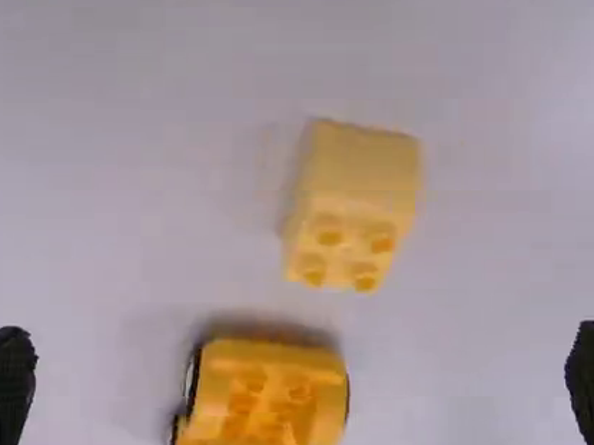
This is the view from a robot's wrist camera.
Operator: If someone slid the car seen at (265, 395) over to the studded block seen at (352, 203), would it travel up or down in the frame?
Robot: up
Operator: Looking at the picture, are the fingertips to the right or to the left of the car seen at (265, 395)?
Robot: right
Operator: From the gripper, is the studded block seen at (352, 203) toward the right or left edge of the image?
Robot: right
